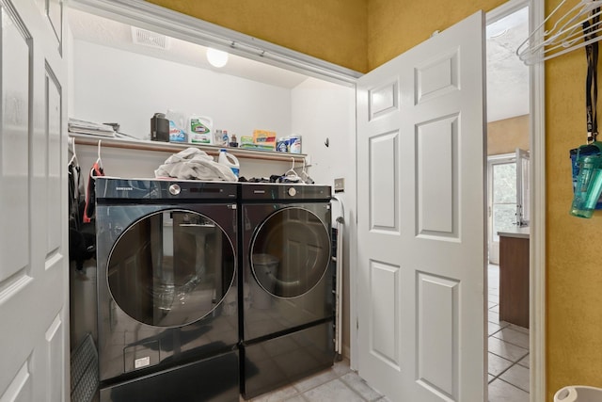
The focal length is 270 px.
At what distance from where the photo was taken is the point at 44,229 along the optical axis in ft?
2.63

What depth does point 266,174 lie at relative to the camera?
106 inches

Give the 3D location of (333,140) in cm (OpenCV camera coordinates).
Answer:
(27, -50, 228)

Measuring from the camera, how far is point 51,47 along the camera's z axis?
89 cm

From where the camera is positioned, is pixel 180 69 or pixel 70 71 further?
pixel 180 69

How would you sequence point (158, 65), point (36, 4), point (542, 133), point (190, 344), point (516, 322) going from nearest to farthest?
point (36, 4)
point (542, 133)
point (190, 344)
point (158, 65)
point (516, 322)

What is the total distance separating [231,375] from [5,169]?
5.02ft

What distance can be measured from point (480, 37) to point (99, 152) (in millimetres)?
2241

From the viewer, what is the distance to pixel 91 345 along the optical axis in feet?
5.62

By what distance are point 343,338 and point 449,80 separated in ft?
6.26

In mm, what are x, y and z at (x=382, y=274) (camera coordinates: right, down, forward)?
(501, 452, 1679)

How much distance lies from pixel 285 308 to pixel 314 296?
24 centimetres

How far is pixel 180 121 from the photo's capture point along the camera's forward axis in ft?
7.30

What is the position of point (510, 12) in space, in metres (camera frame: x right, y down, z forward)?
(0.91, -0.82, 1.18)

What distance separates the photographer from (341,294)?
214 centimetres

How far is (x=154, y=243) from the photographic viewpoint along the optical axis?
1412 millimetres

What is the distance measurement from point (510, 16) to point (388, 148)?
779mm

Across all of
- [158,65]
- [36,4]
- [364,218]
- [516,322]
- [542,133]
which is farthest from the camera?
[516,322]

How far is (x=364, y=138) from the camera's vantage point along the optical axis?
1796 mm

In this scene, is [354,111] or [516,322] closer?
[354,111]

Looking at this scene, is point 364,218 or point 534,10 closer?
point 534,10

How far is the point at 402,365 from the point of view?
1.55m

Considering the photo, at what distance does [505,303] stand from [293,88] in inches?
125
